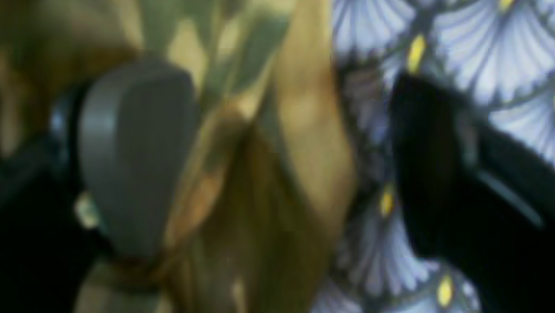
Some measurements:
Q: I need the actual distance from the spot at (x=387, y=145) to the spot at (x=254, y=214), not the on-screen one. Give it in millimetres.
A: 41 mm.
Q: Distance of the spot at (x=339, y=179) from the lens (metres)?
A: 0.119 m.
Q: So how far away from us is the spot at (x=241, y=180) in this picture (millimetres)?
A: 121 mm.
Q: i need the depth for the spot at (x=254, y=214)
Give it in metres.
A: 0.123 m.
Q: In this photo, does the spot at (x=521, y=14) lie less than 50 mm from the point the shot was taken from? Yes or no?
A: No.
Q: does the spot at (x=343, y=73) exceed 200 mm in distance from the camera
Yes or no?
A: No.
